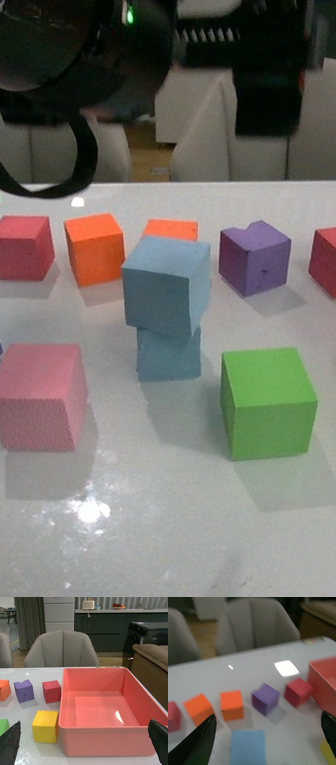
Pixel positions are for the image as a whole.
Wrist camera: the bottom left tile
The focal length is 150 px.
In its own frame, the gripper should go toward the pink bin at column 104, row 739 by 8 centimeters right and 19 centimeters down.
